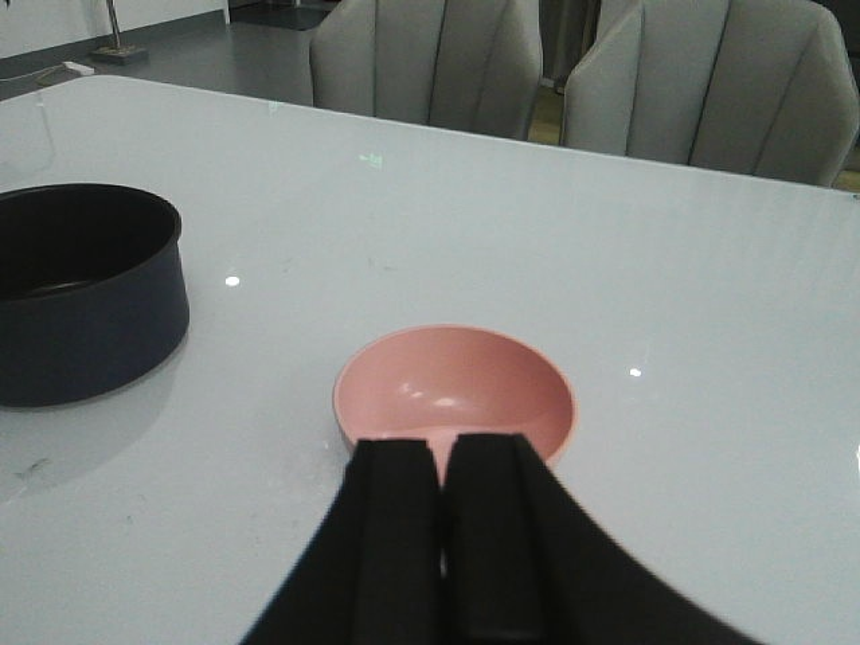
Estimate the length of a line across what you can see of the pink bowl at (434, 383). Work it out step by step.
True size ≈ 13.3 cm
Edges: (335, 409), (569, 389)
Apparent size = √((569 - 335)² + (409 - 389)²) = 235 px
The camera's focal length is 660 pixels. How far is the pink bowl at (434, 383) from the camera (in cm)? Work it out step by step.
Distance = focal length × true size / apparent size = 660 × 13.3 / 235 = 37.4 cm
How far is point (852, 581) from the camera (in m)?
0.347
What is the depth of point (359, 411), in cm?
37.5
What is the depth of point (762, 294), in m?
0.586
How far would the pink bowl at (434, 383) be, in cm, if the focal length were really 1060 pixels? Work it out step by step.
Distance = focal length × true size / apparent size = 1060 × 13.3 / 235 = 60.0 cm
